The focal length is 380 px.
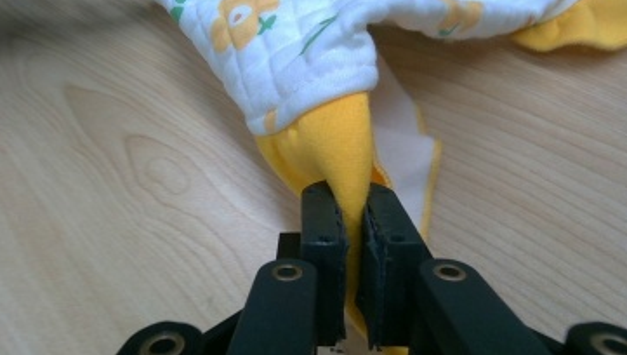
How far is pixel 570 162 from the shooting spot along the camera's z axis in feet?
0.48

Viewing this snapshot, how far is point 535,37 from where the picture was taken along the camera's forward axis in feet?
0.58

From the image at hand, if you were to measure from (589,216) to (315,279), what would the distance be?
0.12m

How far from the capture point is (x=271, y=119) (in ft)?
0.35

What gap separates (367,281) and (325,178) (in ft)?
0.09

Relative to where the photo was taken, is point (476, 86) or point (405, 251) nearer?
point (405, 251)

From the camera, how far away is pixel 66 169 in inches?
6.47

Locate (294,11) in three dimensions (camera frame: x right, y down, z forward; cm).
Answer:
(-0.6, -5.5, 12.6)

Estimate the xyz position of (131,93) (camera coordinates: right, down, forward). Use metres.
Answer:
(-0.091, -0.042, 0.188)

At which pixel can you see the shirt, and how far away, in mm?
(292,39), 123 mm

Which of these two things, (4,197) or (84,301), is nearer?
(84,301)

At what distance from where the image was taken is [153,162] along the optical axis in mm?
162

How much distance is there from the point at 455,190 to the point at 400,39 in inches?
3.60

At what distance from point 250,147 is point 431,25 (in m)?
0.08

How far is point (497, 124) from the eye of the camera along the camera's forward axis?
15.9 centimetres

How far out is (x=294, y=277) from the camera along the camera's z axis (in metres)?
0.07

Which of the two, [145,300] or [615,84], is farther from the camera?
[615,84]

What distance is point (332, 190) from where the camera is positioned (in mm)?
95
